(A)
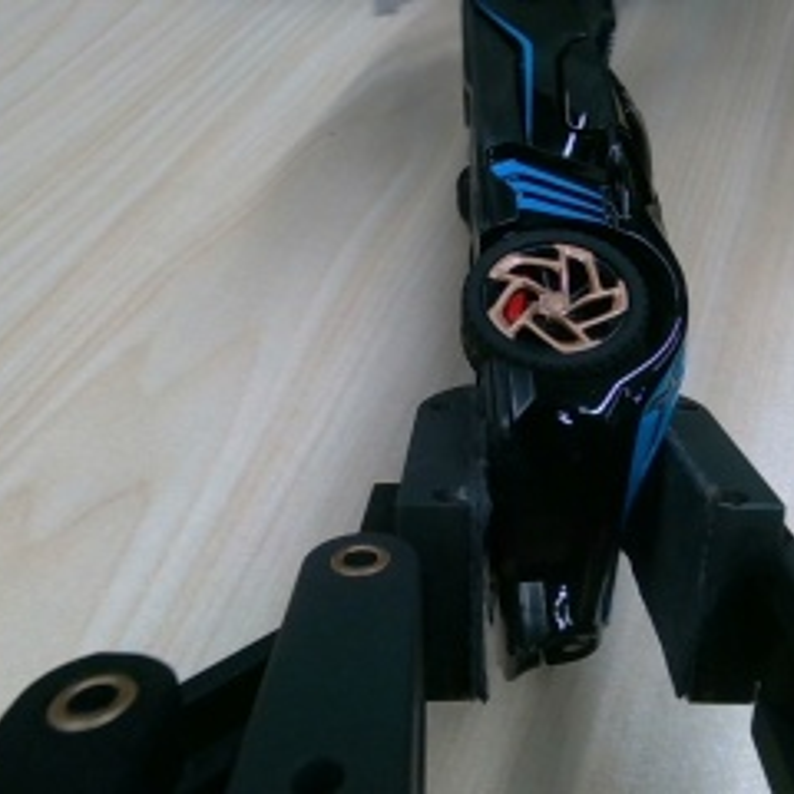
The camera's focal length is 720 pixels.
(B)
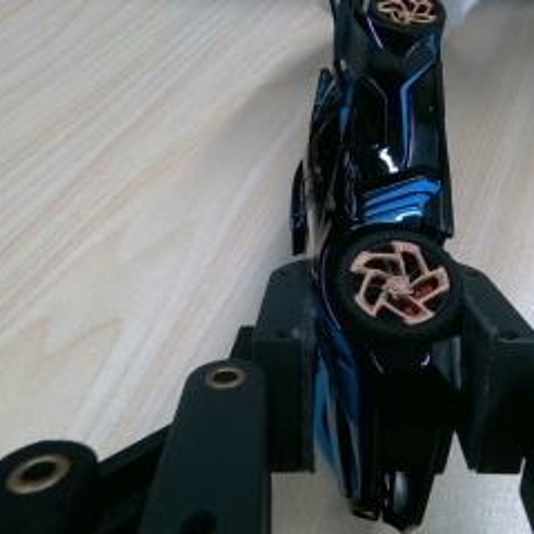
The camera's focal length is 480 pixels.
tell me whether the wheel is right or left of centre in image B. right
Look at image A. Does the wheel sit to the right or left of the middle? right
